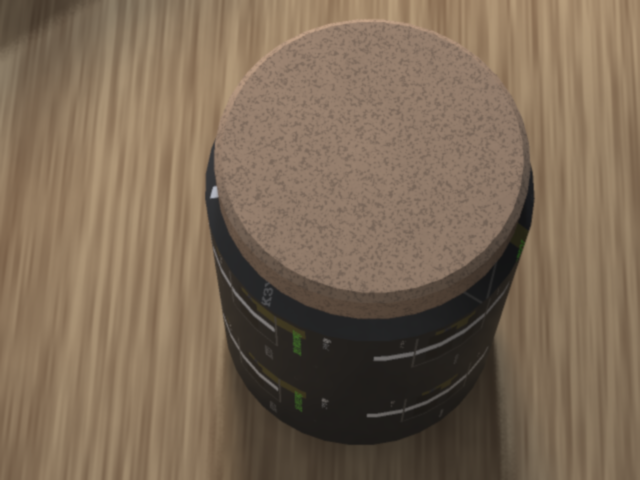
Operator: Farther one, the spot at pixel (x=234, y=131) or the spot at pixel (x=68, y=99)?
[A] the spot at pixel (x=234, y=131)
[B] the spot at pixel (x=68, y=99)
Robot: B
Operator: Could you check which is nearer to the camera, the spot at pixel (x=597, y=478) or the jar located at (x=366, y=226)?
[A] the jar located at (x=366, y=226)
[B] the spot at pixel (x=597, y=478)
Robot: A
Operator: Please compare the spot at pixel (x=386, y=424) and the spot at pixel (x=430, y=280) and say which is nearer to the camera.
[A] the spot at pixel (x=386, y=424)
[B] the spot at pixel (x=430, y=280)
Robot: B
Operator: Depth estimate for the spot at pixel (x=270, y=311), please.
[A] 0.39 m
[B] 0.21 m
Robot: A
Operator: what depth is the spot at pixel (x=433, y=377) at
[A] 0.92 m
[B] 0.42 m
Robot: B
